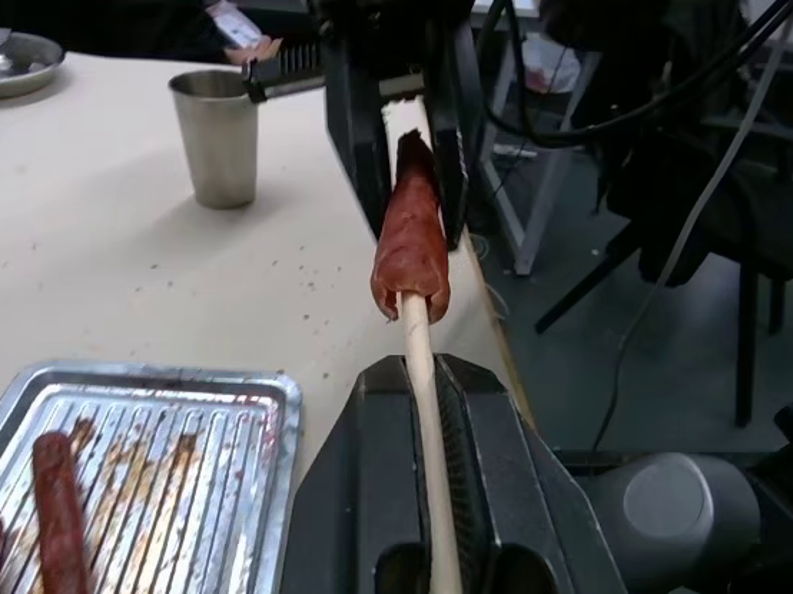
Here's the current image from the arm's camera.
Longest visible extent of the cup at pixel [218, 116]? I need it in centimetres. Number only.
10.3
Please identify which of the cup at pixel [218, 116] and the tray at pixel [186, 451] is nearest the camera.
tray
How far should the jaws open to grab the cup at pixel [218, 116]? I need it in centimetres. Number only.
5.3
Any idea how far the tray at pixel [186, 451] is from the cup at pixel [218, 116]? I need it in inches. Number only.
9.7
